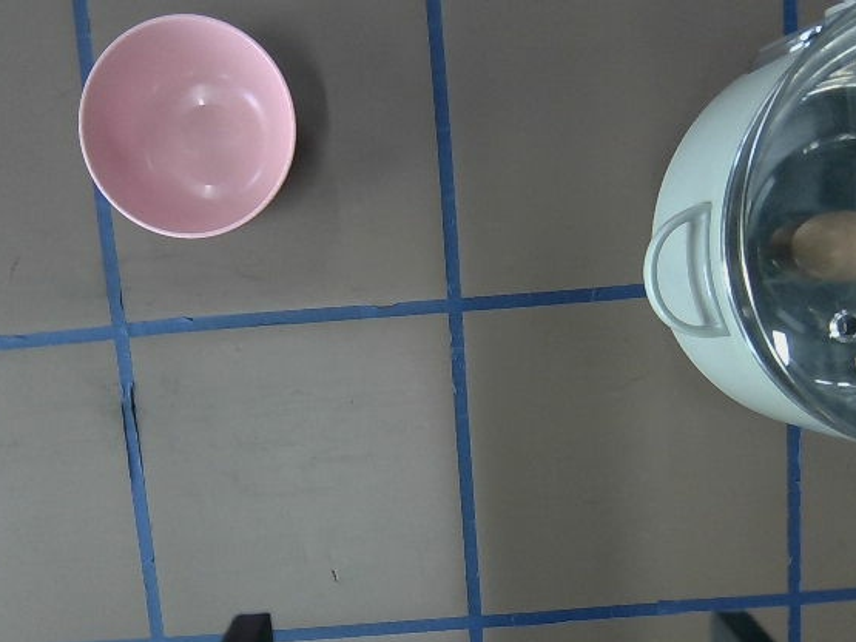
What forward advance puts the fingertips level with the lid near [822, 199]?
~31.3 cm
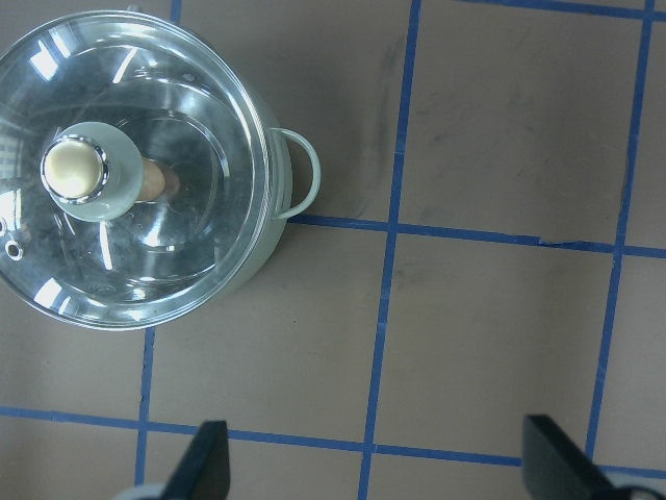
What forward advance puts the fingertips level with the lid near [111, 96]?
~28.6 cm
